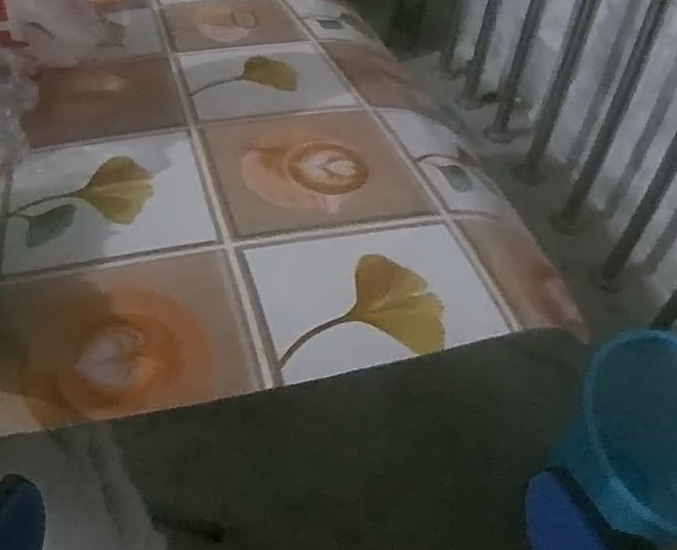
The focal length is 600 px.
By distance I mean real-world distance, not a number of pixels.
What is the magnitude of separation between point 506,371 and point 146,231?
68.9 centimetres

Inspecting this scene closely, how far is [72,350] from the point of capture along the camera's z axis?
19.3 cm

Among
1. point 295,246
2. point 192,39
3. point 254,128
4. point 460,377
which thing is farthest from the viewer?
point 460,377

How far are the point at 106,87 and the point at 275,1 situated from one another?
18.4 centimetres

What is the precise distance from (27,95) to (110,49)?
0.435 ft

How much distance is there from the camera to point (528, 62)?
1.194 m

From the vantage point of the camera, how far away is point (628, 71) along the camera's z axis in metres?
0.837

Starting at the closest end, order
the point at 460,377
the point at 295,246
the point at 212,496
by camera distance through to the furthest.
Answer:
the point at 295,246 → the point at 212,496 → the point at 460,377

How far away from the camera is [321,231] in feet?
0.821

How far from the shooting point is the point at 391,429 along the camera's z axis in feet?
2.414

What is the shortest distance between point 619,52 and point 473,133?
376 mm

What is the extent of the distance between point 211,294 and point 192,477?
49.8 centimetres

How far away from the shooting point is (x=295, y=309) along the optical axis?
0.218 m

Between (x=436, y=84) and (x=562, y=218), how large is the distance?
50.5 centimetres

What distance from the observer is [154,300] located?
0.700ft

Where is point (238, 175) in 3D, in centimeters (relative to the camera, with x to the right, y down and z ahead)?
(-4.6, -4.7, 27.2)

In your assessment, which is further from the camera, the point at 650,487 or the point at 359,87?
the point at 650,487

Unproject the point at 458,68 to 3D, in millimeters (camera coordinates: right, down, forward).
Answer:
(310, -528, 1435)

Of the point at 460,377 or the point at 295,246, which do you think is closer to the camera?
the point at 295,246

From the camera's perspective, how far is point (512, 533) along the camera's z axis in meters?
0.654

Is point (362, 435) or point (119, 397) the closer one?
point (119, 397)

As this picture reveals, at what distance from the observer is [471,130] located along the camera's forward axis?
48.98 inches

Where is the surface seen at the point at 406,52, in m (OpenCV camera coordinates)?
(0.183, -0.583, 1.481)
